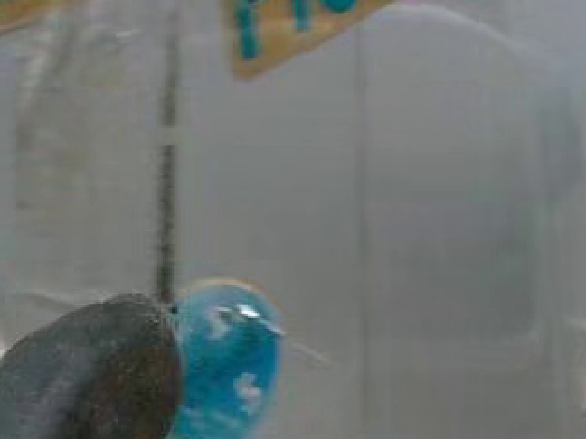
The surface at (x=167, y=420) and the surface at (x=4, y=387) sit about 3 cm from each other.
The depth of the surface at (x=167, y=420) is 10 cm.
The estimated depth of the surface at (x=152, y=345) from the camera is 9 cm.
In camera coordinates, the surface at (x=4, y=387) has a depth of 7 cm.
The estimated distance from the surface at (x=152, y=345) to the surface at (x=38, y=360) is 2 cm.
